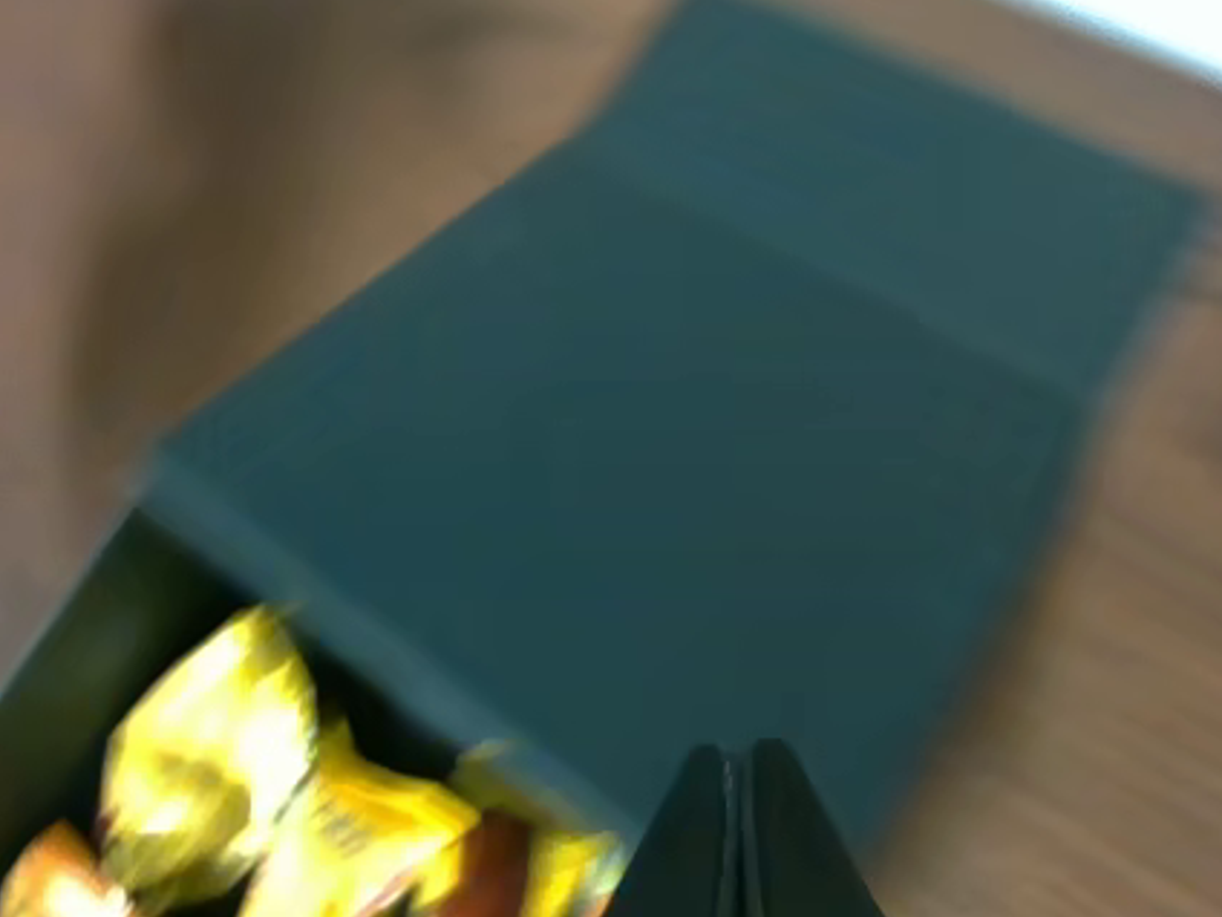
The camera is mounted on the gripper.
> If the arm's fingers were set just wide enough for the lid, would they be too narrow for the crinkled yellow foil packet @ (206, 771)?
No.
> From the camera's view, does putting your hand on the left side of the lid and pushing move the lid toward the crinkled yellow foil packet @ (206, 771)?
No.
> Pushing the crinkled yellow foil packet @ (206, 771) over toward the lid: right or left, camera view?
Right.
